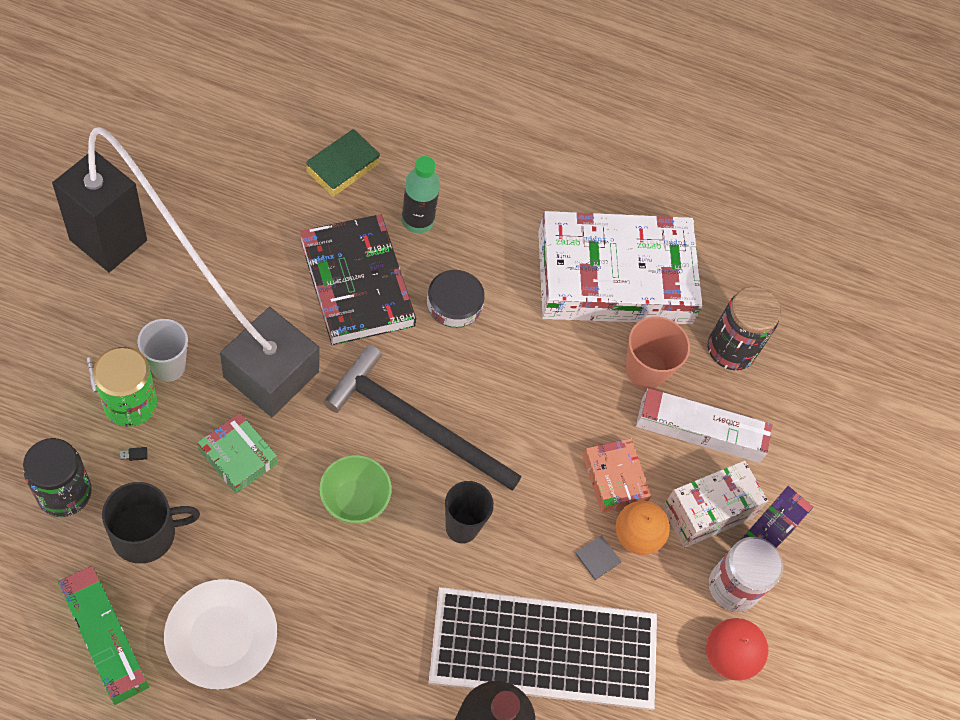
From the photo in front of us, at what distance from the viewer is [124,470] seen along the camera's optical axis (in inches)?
72.43

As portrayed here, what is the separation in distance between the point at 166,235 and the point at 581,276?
2.065ft

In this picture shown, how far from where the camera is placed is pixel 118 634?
66.89 inches

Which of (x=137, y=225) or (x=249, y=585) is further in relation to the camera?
(x=137, y=225)

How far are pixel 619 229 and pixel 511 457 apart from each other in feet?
1.310

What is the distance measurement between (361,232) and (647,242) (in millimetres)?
436

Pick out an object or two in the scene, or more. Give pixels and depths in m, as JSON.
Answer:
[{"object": "mug", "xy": [142, 521], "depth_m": 1.806}]

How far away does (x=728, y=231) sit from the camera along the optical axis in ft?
7.001

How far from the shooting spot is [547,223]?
202.9cm

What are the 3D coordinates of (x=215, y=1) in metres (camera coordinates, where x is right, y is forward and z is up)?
(-0.442, 2.223, 0.598)

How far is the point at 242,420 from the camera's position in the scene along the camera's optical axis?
6.105ft

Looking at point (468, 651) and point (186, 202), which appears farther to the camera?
point (186, 202)

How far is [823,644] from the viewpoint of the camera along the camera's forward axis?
1843mm

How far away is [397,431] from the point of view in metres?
1.913

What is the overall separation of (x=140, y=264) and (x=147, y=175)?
15.9 centimetres

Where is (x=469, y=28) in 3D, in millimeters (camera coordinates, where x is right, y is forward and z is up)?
(-18, 2260, 562)

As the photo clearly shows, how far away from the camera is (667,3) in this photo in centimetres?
233.6

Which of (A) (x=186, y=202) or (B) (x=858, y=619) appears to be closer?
(B) (x=858, y=619)
